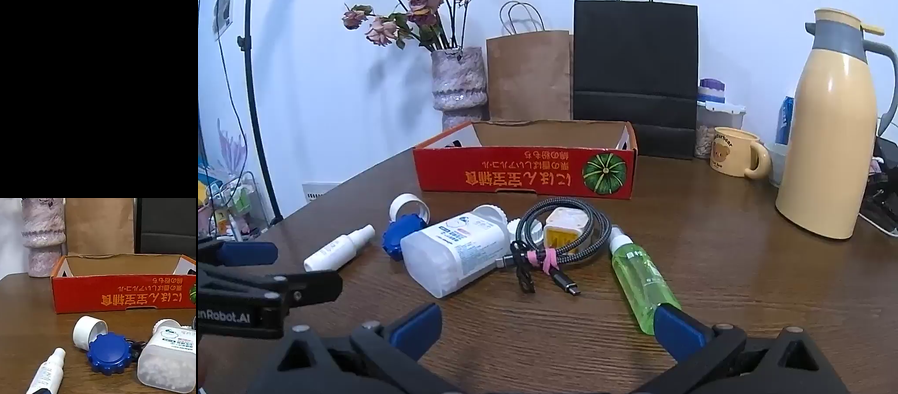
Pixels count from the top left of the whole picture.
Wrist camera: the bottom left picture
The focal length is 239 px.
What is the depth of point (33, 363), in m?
0.295
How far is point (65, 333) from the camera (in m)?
0.371
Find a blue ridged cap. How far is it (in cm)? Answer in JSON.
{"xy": [109, 353], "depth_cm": 27.7}
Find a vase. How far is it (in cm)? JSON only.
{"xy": [42, 236], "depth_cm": 59.7}
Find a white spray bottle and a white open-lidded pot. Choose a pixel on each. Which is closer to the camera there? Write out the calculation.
White spray bottle: at (45, 374), depth ~ 23.4 cm
White open-lidded pot: at (87, 330), depth ~ 29.8 cm
Comparison: 23.4 < 29.8
Answer: white spray bottle
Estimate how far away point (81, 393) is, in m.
0.250
